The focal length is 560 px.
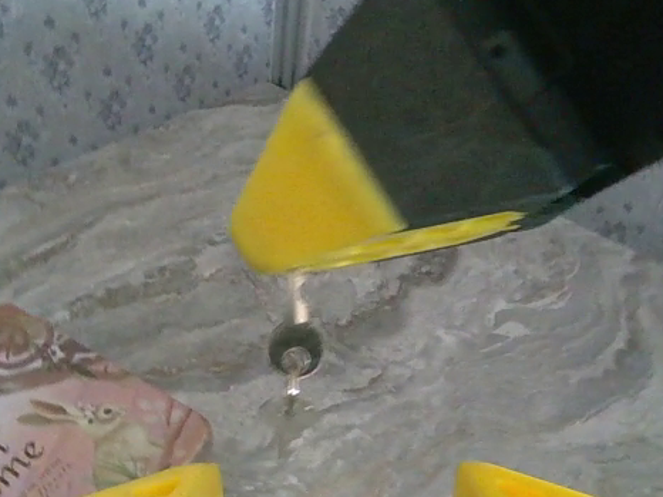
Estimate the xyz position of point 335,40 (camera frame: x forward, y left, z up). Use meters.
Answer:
(0.111, -0.001, 0.040)

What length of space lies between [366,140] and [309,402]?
353mm

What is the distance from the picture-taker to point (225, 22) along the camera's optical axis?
0.767 meters

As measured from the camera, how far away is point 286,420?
41.6 centimetres

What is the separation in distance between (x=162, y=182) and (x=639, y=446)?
1.741ft

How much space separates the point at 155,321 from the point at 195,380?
0.072 metres

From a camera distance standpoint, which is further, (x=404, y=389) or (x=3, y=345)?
(x=404, y=389)

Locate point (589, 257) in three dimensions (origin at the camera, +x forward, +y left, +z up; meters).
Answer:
(0.631, -0.292, -0.010)

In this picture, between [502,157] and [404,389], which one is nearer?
[502,157]

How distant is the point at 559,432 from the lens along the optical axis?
441mm

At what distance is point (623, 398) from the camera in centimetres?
47.7

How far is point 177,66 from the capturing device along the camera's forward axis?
2.375 feet

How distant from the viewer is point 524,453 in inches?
16.56

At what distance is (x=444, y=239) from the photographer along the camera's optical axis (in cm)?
13.1

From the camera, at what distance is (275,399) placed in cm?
42.9

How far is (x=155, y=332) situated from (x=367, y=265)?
21.8cm

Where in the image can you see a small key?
(295, 348)
